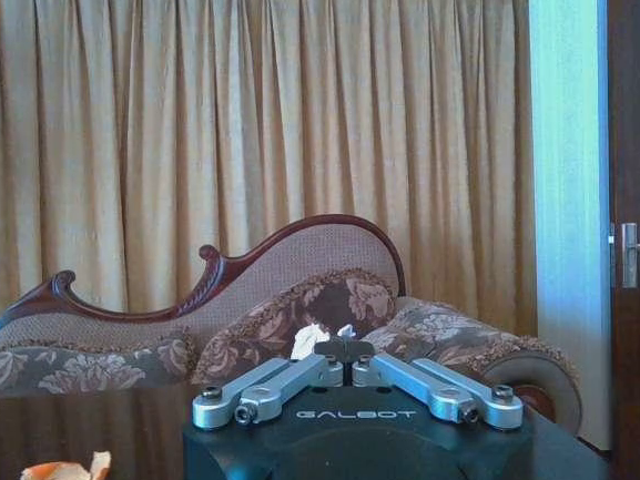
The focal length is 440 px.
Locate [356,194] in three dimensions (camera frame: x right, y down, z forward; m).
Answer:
(0.203, -0.251, 2.414)

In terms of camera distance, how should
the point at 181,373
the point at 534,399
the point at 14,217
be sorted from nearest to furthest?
the point at 534,399 → the point at 181,373 → the point at 14,217

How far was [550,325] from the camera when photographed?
199.2cm

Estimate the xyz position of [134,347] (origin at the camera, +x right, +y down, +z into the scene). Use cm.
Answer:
(-66.9, 38.9, 155.4)

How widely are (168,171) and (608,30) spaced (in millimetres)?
1990

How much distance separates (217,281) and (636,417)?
1.679m

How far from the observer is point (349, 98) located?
7.880 ft

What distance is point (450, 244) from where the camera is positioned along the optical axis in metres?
2.482

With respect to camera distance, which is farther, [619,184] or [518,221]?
[518,221]

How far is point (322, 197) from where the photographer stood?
2397mm

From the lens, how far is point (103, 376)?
144.3cm

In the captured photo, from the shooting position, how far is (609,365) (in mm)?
1627

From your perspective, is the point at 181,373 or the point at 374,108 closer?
the point at 181,373

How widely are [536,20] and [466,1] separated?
59.0 centimetres

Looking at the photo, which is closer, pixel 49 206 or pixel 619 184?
pixel 619 184

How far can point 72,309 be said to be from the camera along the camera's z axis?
1.680m

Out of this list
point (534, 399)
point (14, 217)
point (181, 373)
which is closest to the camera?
point (534, 399)

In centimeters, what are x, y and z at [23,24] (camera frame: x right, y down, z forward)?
(-145.7, -106.0, 214.2)

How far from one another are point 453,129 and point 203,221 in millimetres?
1474

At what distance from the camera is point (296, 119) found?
233.9 cm

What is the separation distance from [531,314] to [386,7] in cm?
194.1

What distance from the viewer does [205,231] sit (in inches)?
89.14

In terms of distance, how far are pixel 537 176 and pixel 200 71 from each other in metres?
1.762
